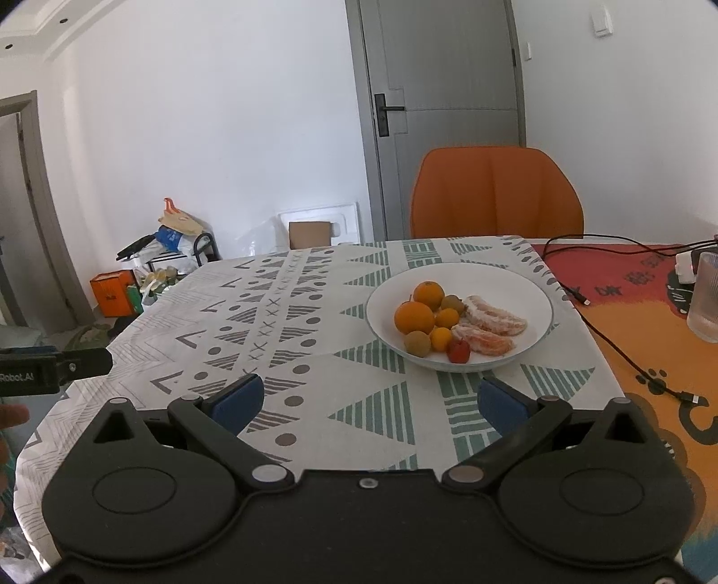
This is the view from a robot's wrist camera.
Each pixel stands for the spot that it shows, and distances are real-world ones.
What distance is there between the point at column 439, row 302 and the point at column 278, row 76? -> 1.72m
Can you estimate how far the point at column 201, row 209 is from the point at column 136, row 170? -> 0.62m
The point at column 535, row 36 or the point at column 404, row 176, which one's closer? -> The point at column 535, row 36
What is the depth value of the point at column 201, row 209? -> 1.88m
Report the depth value at the point at column 136, row 170. -> 1.75m
What's the distance to the point at column 278, row 76 from the camera position? -> 1.49m
